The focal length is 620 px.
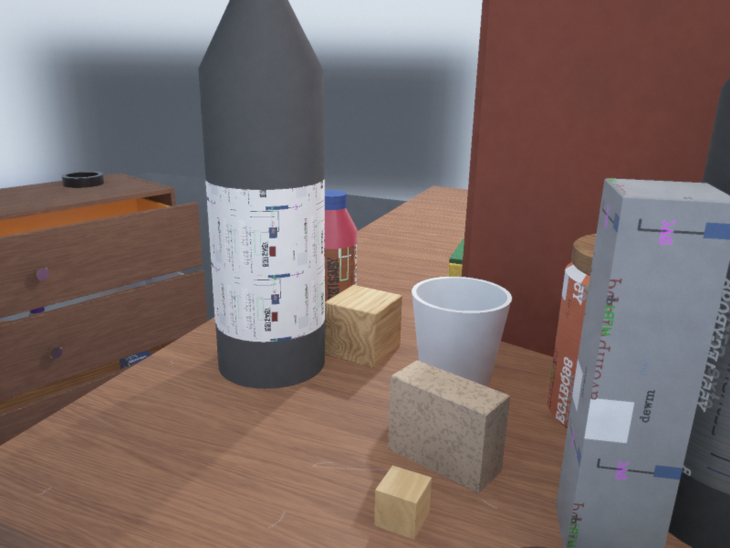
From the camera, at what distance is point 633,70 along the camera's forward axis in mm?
441

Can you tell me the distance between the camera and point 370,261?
77.5 cm

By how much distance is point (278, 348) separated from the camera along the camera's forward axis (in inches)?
18.43

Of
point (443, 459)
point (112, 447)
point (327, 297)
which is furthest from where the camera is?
point (327, 297)

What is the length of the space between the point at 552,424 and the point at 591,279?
0.170m

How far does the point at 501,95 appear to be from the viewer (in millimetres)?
506

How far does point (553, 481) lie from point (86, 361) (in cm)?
120.7

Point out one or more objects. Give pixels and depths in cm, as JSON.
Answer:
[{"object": "cup", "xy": [460, 331], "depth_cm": 43.1}, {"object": "cube", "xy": [402, 501], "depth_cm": 32.8}, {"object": "box", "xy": [448, 424], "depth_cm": 36.8}]

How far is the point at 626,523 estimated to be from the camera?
0.308m

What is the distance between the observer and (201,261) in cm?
151.2

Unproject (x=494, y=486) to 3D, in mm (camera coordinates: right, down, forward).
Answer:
(78, 128, 375)

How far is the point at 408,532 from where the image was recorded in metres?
0.332

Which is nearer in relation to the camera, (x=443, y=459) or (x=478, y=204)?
(x=443, y=459)

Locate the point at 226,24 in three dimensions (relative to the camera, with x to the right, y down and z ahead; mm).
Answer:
(-92, -165, 411)

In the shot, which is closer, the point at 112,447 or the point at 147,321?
the point at 112,447

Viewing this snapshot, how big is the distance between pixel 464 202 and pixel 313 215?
684 mm

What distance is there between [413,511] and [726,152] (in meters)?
0.233

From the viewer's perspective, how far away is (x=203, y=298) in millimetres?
1538
